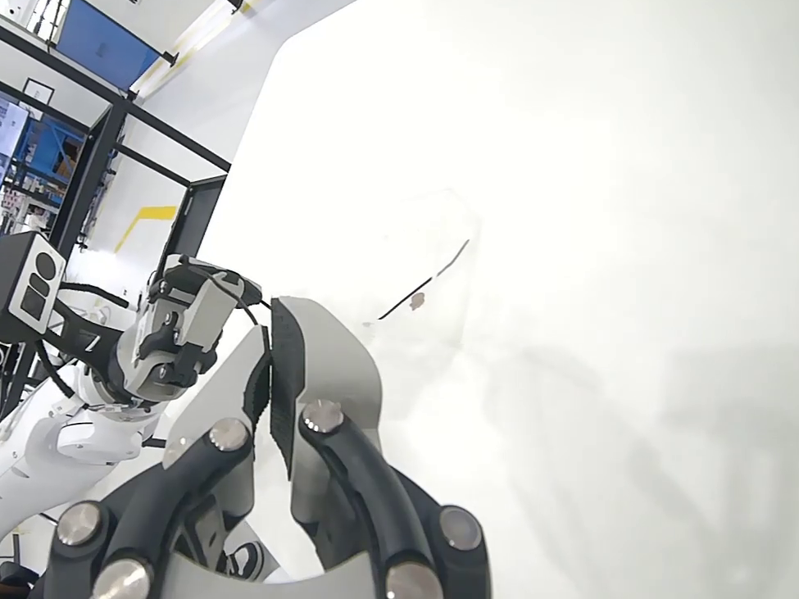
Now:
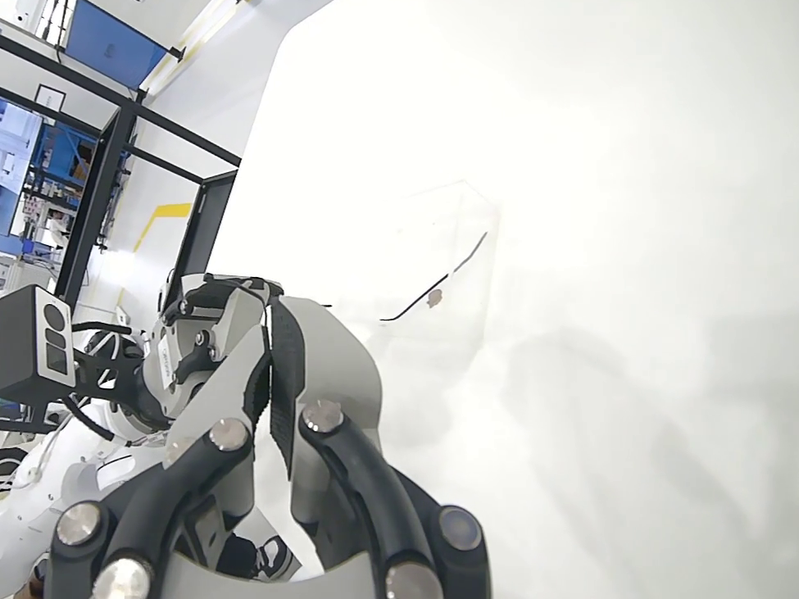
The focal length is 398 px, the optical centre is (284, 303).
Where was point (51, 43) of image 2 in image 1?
[42, 38]
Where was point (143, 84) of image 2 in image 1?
[133, 86]
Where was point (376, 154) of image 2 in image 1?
[366, 163]
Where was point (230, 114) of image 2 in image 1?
[221, 120]
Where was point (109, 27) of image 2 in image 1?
[103, 27]
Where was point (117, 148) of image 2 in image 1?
[106, 146]
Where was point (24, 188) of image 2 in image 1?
[5, 181]
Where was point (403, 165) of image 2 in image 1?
[391, 175]
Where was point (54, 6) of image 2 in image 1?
[47, 2]
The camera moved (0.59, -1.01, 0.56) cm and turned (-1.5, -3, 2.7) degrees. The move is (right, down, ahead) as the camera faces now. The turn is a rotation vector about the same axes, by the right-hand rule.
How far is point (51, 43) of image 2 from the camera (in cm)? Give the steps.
Same point in image 1: (42, 38)
Lens distortion: too large to triangulate
Estimated depth ≈ 387.4 cm
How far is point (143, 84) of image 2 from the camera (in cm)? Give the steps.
Same point in image 1: (133, 86)
Lens distortion: too large to triangulate
Estimated depth ≈ 433.2 cm
